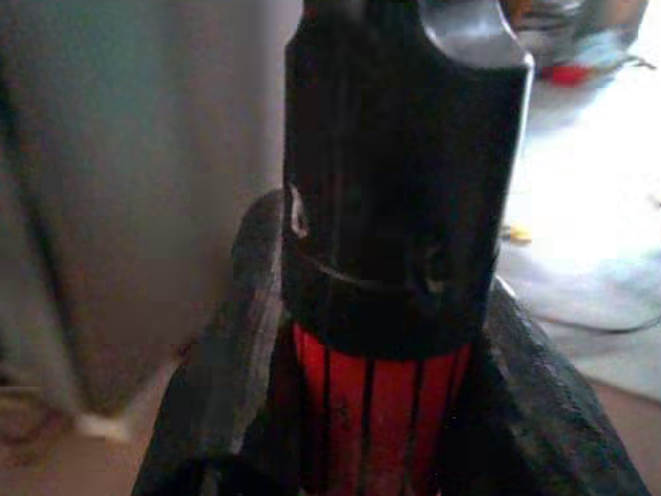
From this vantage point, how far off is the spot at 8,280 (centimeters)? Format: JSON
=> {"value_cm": 78.5}
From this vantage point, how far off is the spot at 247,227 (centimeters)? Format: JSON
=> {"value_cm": 8.4}
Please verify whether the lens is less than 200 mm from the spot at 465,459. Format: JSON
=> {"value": true}
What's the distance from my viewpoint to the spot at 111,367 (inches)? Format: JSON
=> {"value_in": 34.1}
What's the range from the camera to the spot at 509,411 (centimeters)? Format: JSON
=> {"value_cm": 5.8}
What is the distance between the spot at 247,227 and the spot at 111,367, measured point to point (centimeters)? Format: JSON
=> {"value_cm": 87.4}
